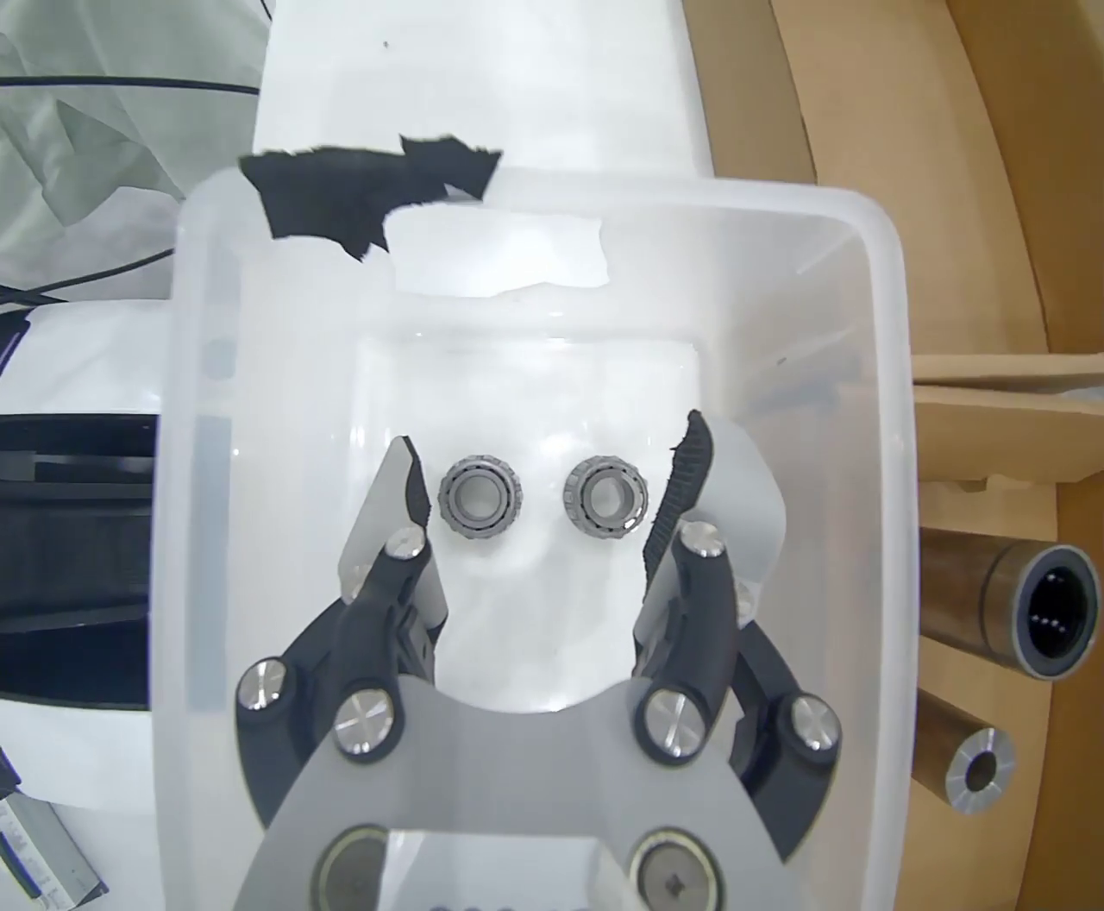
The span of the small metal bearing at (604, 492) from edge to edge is 38 millimetres.
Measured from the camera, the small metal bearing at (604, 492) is 194 millimetres away.
